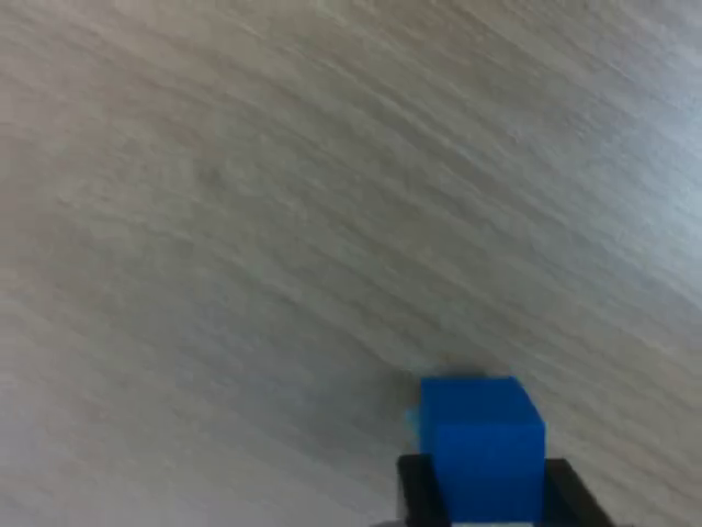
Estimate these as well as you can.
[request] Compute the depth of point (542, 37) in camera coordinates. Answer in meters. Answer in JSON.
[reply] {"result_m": 0.156}
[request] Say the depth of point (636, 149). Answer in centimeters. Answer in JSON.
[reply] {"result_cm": 16.4}
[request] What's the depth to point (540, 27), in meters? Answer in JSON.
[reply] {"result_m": 0.156}
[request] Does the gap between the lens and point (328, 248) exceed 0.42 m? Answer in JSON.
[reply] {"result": false}
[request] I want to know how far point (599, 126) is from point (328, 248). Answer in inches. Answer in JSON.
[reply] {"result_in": 2.8}
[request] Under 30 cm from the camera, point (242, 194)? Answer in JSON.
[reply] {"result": true}
